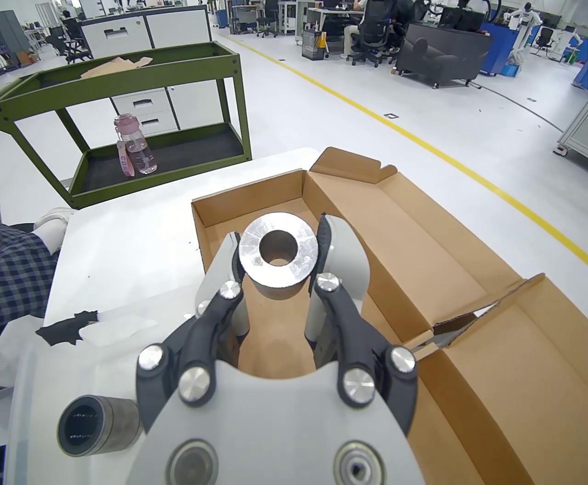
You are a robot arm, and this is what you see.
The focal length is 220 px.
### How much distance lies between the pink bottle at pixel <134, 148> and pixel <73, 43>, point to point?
Going straight from the pink bottle at pixel <134, 148> to pixel <73, 43> covers 5.33m.

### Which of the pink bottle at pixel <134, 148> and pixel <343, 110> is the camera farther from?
Between the pink bottle at pixel <134, 148> and pixel <343, 110>, the one lying at greater depth is pixel <343, 110>.

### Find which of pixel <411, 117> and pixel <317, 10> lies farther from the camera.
Of pixel <411, 117> and pixel <317, 10>, the more remote from the camera is pixel <317, 10>.

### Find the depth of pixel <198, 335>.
The distance between the lens and pixel <198, 335> is 0.07m.

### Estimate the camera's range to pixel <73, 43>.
The camera sees pixel <73, 43> at a depth of 3.47m.

